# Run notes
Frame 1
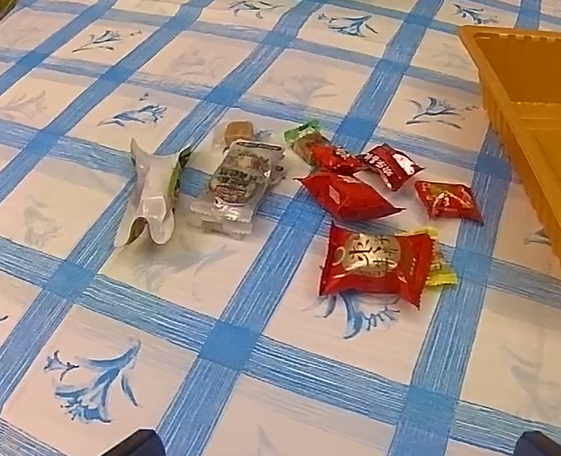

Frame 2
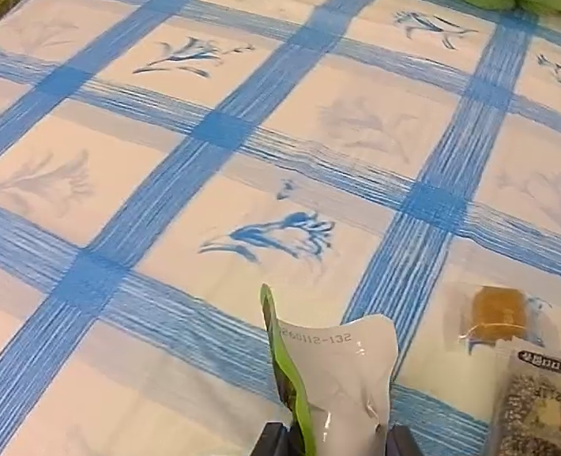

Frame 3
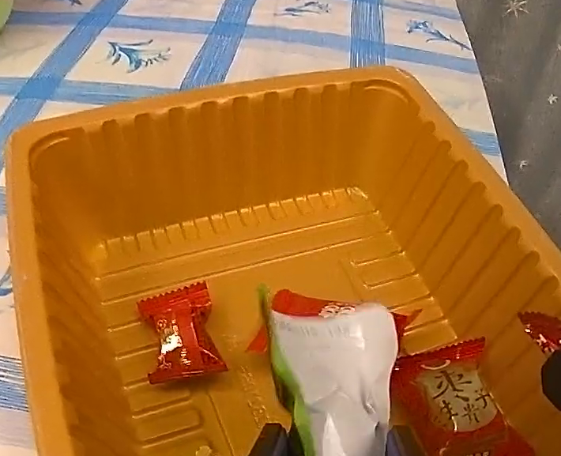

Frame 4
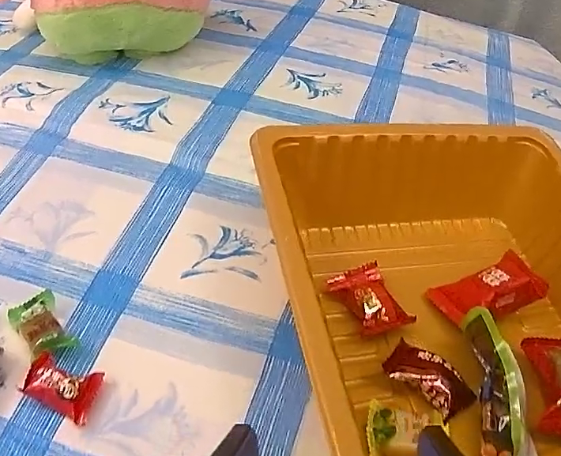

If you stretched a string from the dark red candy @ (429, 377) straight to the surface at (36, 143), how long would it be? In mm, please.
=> 337 mm
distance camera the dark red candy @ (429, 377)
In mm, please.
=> 289 mm
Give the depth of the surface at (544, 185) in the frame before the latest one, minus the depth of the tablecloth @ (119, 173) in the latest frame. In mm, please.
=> 503 mm
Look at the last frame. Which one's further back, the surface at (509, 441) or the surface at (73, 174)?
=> the surface at (73, 174)
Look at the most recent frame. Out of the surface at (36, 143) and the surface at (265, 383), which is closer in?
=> the surface at (265, 383)
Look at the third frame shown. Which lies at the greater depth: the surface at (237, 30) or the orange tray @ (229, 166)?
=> the surface at (237, 30)
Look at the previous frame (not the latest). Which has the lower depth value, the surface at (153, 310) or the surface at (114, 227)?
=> the surface at (153, 310)
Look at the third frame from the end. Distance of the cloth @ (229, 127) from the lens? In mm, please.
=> 311 mm
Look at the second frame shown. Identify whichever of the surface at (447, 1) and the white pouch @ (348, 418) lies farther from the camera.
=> the surface at (447, 1)
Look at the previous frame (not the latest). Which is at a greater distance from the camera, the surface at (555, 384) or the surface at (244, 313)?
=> the surface at (244, 313)
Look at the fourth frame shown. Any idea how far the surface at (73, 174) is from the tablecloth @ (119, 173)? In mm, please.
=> 35 mm
